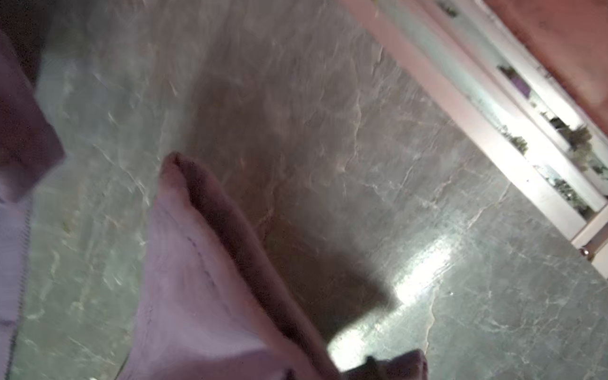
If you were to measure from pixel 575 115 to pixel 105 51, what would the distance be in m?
0.31

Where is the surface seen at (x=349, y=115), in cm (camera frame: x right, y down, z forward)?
(2.7, -4.0, 18.6)

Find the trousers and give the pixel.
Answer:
(185, 315)

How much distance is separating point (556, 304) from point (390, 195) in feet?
0.41

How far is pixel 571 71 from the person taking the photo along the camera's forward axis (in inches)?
7.71

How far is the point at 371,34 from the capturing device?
180 mm

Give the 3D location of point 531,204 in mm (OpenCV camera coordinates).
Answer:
(139, 8, 182)

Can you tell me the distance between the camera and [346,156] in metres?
0.19

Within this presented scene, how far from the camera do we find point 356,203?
19.1 centimetres

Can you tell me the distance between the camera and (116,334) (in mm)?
213

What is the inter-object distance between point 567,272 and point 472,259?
0.199 ft

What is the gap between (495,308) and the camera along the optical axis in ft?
0.63

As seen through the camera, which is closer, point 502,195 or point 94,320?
point 502,195

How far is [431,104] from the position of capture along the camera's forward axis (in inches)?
7.12

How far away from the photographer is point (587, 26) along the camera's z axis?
162 millimetres

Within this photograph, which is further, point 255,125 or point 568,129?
point 568,129

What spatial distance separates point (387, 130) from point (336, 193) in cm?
4.6
